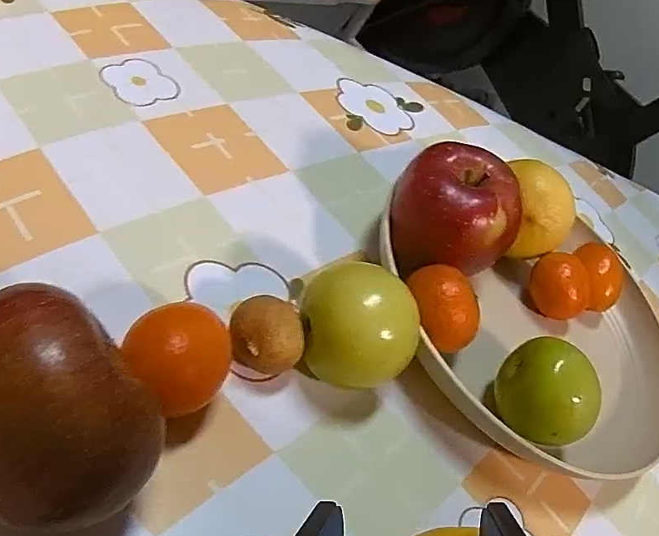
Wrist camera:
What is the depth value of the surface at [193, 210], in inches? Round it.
Approx. 10 inches
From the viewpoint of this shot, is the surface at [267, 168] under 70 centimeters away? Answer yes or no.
Yes
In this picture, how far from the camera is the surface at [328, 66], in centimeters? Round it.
Approx. 40 centimeters
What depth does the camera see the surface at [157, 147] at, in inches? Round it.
Approx. 11 inches
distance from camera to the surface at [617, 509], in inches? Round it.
Approx. 10 inches
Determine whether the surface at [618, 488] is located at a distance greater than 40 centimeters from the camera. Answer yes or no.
No
